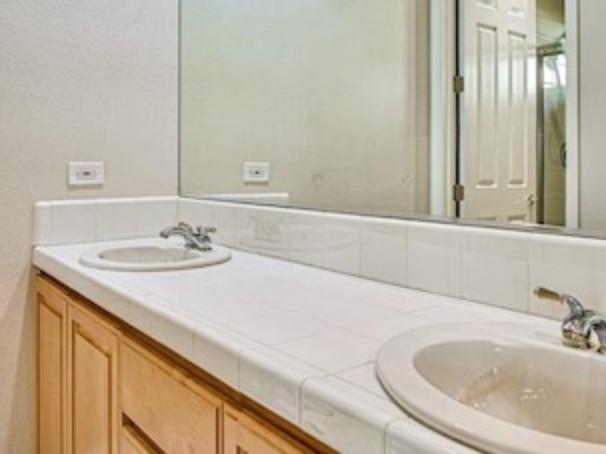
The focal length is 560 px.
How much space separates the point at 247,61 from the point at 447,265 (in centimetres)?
119

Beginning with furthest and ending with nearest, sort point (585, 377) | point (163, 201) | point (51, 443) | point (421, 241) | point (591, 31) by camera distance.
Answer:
point (163, 201) → point (51, 443) → point (421, 241) → point (591, 31) → point (585, 377)

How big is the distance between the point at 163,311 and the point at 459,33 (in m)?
0.89

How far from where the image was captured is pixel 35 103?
1805mm

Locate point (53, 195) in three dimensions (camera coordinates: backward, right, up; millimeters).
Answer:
(-1865, -814, 114)

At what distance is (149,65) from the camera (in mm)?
2013

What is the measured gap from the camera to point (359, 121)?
1.55 metres

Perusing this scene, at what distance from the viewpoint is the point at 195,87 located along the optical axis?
2072mm

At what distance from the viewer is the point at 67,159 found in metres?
1.88

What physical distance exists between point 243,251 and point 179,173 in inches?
21.4

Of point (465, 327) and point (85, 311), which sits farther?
point (85, 311)

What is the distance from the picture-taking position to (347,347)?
0.85m

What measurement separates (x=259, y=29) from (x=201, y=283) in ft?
3.42

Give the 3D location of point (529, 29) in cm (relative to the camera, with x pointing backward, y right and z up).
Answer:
(-109, 46, 40)

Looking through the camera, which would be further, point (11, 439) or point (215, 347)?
point (11, 439)

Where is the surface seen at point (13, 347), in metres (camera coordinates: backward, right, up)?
(-1.86, -0.91, -0.37)

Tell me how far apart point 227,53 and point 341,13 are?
0.56 meters

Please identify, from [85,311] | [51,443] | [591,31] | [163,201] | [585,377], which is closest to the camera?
[585,377]

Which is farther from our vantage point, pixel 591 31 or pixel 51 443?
pixel 51 443

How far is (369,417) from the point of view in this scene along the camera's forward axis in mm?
617

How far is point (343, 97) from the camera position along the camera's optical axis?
1621 millimetres

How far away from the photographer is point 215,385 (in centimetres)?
92

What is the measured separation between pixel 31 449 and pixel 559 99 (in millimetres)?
1884
